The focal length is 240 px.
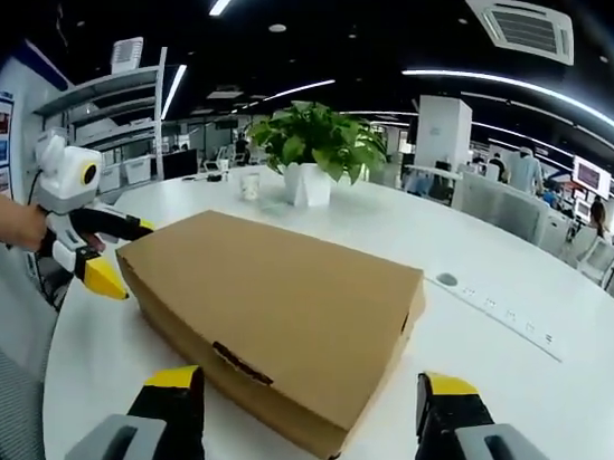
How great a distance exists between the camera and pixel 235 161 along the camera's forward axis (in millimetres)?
5315

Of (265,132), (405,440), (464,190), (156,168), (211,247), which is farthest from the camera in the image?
(156,168)

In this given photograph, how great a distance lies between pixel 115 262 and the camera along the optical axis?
358 millimetres

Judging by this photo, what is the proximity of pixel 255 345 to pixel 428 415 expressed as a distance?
88 mm

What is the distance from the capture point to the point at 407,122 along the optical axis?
550.5 cm

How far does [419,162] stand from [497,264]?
5.288 meters

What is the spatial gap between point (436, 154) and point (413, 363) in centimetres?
554.4

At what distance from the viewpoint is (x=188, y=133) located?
5.749m

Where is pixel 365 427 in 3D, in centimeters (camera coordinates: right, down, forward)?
(4.6, 15.1, 13.1)

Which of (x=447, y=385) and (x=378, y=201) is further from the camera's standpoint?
(x=378, y=201)

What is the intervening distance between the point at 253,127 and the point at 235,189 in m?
0.337

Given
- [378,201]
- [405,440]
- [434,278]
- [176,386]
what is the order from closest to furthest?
[176,386] < [405,440] < [434,278] < [378,201]

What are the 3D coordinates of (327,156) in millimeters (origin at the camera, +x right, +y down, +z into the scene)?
(48, -180, 557)

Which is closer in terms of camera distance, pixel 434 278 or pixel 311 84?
pixel 434 278

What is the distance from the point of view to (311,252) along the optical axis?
0.654 feet

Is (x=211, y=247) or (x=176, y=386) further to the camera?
(x=211, y=247)

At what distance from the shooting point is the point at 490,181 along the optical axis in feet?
2.480

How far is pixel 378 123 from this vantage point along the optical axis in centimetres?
590.3

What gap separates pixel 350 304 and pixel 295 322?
0.122 feet

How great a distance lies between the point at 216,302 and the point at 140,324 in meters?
0.182

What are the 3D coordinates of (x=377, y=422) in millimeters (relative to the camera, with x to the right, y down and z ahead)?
(57, 150, 134)

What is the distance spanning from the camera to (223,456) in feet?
0.334

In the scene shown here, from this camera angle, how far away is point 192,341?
0.125 meters
